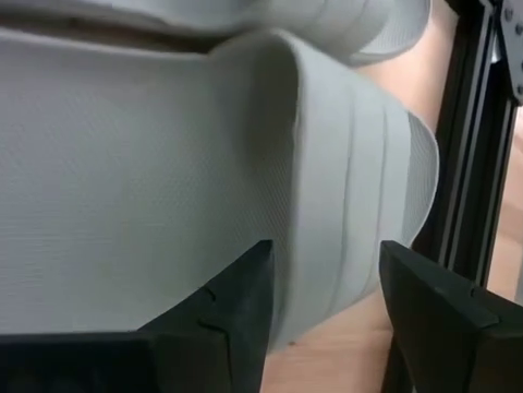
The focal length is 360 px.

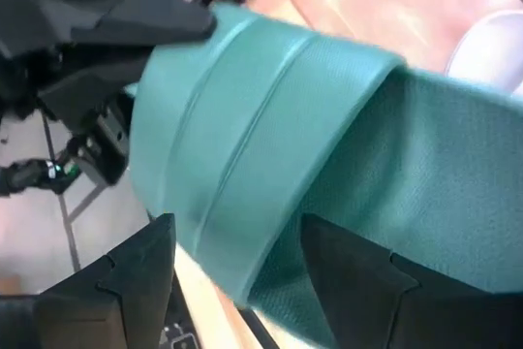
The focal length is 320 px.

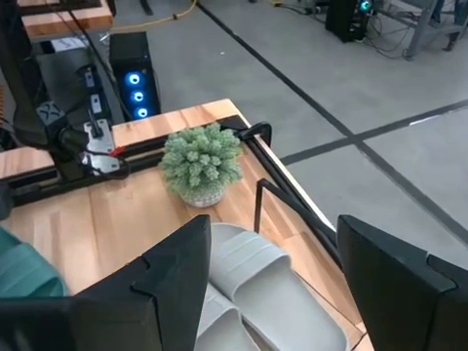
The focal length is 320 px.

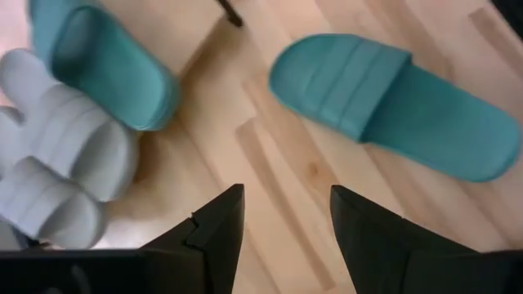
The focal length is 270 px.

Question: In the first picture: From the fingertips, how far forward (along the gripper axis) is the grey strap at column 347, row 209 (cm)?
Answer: Ignoring sideways offset, the grey strap at column 347, row 209 is ahead of the fingertips along the gripper's axis by 2 centimeters.

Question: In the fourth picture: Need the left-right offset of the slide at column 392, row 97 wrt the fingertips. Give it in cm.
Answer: Seen from the wrist camera, the slide at column 392, row 97 is offset from the fingertips by 12 centimeters right.

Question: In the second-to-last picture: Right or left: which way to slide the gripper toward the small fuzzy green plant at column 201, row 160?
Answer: Compared with the jaws, the small fuzzy green plant at column 201, row 160 is off to the left.

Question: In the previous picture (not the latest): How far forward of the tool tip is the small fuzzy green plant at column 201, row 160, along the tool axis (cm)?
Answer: In the gripper's forward direction, the gap from the tips to the small fuzzy green plant at column 201, row 160 measures 40 centimeters.

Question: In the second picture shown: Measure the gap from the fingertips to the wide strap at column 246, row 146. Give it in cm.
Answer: Distance from the claw tips to the wide strap at column 246, row 146 is estimated at 3 centimeters.

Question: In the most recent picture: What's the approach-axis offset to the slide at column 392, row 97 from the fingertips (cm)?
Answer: The slide at column 392, row 97 lies ahead of the gripper tips, along the gripper axis, by 18 centimeters.

